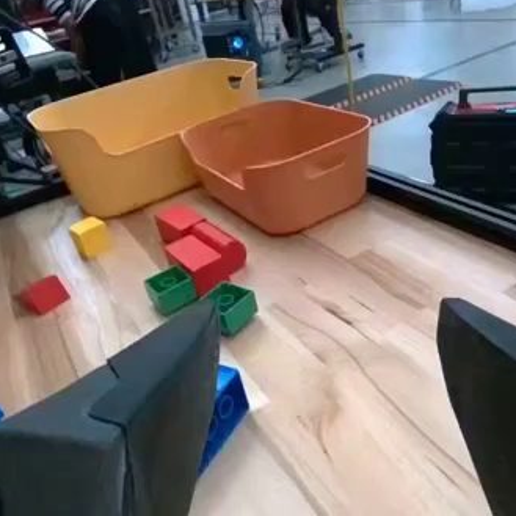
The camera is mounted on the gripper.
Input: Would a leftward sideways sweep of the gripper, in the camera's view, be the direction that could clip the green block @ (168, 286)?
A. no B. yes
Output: B
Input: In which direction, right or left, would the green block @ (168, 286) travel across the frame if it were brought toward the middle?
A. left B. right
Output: B
